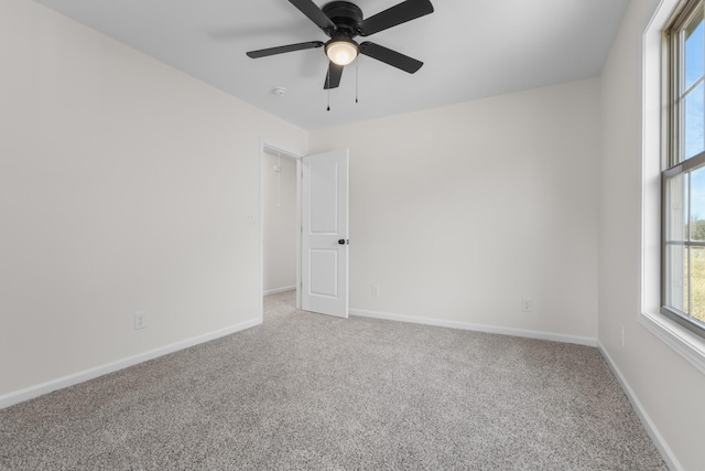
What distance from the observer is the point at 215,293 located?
3.06 meters

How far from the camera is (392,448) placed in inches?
57.0

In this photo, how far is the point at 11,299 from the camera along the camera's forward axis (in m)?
1.84

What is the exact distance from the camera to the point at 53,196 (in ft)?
6.55

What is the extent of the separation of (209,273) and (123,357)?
932 millimetres

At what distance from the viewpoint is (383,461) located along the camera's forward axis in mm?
1364

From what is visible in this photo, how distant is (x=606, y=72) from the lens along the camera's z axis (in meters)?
2.50

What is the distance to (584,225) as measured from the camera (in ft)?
9.16

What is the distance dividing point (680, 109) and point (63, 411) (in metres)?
3.66

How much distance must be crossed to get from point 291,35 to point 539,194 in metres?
2.58

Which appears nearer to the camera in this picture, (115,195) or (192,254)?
(115,195)

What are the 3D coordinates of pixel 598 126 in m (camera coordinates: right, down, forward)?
(2.19, -0.97, 2.74)

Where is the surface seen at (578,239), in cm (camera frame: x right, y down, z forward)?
(207, 4, 282)

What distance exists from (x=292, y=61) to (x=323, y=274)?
2358mm

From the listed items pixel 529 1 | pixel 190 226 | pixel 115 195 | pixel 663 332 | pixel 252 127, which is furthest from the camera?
pixel 252 127

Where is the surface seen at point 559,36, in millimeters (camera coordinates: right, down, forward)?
(1471, -1412, 2197)

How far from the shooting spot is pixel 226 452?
1422 millimetres

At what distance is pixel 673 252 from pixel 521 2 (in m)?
1.66

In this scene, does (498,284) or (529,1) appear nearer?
(529,1)

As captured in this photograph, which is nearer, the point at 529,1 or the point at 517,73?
the point at 529,1

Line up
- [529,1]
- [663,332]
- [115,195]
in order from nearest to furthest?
[663,332] → [529,1] → [115,195]

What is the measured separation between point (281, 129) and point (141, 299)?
2.42m

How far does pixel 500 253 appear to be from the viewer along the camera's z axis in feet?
10.3
